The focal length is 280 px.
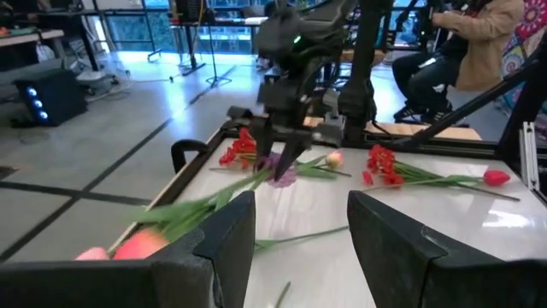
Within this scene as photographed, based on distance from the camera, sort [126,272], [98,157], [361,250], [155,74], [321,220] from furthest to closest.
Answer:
[155,74] > [98,157] > [321,220] > [361,250] > [126,272]

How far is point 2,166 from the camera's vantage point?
7.050ft

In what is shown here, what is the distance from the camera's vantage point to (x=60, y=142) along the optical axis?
2470 millimetres

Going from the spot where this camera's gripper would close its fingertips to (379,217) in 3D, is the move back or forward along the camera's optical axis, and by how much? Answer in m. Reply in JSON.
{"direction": "back", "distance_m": 0.030}

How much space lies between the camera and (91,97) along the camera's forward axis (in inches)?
133.38

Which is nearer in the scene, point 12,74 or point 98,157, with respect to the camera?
point 98,157

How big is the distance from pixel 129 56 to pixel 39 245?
4.285 metres

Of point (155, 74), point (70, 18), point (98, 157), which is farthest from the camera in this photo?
point (155, 74)

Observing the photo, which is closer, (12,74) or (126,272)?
(126,272)

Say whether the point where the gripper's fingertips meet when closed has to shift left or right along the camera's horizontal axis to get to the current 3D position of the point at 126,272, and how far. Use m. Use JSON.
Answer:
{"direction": "left", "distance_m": 0.029}

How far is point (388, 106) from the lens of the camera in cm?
294.1

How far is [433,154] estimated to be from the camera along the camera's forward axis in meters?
0.689

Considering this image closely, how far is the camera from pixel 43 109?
2648 millimetres

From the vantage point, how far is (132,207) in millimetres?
1729

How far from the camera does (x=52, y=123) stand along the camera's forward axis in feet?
8.955

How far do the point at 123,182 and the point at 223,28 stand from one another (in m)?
2.957

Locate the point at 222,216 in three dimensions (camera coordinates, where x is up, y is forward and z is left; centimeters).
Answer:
(-1.8, 8.1, 1.6)

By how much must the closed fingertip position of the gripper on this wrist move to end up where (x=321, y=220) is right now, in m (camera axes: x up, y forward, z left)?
(-0.097, 0.394, -0.072)

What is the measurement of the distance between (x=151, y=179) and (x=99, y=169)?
465 millimetres

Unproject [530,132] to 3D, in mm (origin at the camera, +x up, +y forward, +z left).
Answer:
(54, 603, -560)

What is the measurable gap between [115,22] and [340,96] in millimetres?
5165

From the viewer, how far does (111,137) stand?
2543 mm

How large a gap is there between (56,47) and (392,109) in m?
3.629

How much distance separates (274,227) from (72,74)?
334.0 cm

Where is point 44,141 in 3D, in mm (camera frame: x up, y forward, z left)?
(136, 2487, 2104)

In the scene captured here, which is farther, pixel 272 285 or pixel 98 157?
pixel 98 157

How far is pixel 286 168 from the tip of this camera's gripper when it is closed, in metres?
0.301
